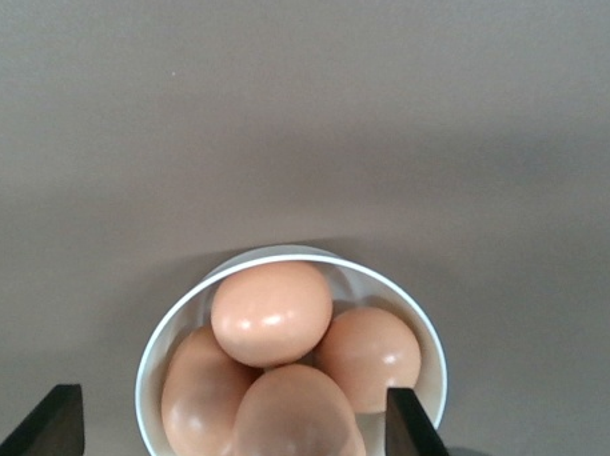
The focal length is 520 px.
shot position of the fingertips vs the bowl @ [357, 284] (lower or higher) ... Lower.
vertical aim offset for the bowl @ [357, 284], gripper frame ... 24mm up.
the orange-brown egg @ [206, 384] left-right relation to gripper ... Left.
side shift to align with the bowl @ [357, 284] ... 45mm to the right.
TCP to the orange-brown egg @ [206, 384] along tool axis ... 25mm.
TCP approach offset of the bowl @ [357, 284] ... 48mm.
